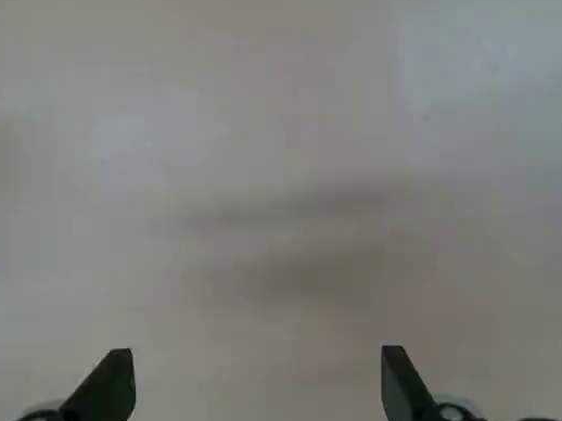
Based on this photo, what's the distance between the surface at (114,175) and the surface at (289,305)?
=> 25.5 cm
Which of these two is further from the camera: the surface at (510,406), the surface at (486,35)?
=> The surface at (510,406)
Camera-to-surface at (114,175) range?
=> 49.8 cm
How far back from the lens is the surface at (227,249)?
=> 47.2 cm
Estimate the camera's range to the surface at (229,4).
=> 42.0 cm
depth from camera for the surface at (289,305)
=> 46.4 cm
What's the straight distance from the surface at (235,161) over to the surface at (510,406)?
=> 37.1 cm
